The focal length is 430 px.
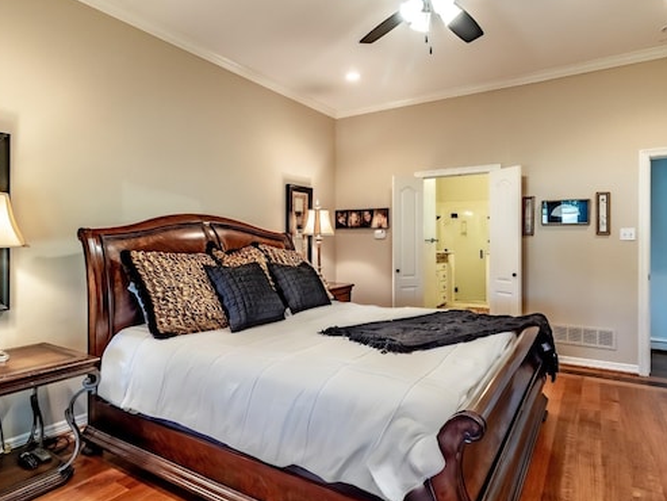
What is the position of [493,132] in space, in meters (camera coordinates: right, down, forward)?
(1.78, -1.32, 4.80)

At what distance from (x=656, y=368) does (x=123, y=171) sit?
5299 mm

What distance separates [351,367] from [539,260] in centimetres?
354

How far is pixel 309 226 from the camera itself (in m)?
4.70

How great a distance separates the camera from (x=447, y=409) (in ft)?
4.88

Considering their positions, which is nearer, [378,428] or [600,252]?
[378,428]

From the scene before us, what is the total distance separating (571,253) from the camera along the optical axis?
4426 mm

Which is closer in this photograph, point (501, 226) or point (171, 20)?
point (171, 20)

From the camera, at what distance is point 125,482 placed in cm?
225

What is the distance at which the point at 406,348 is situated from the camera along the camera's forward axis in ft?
6.69

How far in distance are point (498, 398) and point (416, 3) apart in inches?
85.5

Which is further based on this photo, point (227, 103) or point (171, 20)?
point (227, 103)

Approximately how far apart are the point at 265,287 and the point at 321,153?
3003 millimetres

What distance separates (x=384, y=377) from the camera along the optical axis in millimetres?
1656

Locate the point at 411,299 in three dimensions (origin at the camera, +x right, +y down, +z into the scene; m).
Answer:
(0.96, 0.61, 5.23)

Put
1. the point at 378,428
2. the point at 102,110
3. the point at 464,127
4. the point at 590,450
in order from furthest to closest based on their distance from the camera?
the point at 464,127, the point at 102,110, the point at 590,450, the point at 378,428

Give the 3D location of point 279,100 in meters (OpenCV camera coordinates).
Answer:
(-0.60, -1.67, 4.77)

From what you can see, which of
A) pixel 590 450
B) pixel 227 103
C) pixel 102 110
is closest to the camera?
pixel 590 450

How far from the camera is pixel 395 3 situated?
10.3 feet

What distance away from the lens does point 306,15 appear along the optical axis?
10.8 ft

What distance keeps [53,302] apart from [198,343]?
49.3 inches

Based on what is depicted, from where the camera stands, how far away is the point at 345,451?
153cm

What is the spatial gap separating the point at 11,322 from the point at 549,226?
471 centimetres
